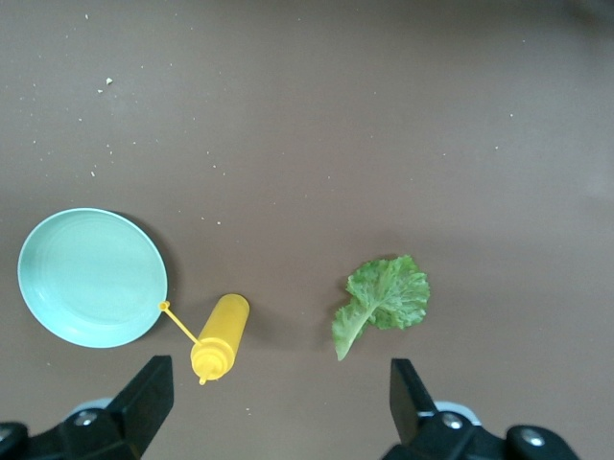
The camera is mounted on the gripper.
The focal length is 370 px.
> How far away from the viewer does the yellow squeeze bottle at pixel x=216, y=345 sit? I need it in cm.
39.3 centimeters.
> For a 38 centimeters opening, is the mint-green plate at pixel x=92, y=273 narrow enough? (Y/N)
Y.
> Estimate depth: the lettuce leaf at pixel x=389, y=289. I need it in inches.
20.5 inches.
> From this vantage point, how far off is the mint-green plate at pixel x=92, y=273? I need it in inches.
20.3 inches.
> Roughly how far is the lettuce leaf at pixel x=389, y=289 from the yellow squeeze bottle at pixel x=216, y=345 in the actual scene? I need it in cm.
24.9 centimeters.
